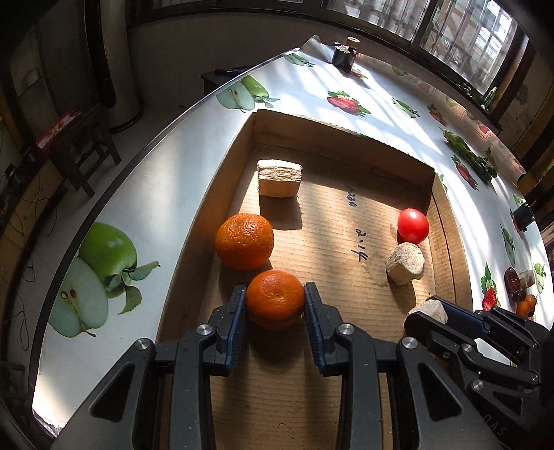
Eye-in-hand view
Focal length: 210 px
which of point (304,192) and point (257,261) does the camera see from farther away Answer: point (304,192)
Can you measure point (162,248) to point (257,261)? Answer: 70 mm
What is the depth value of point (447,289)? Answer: 138 mm
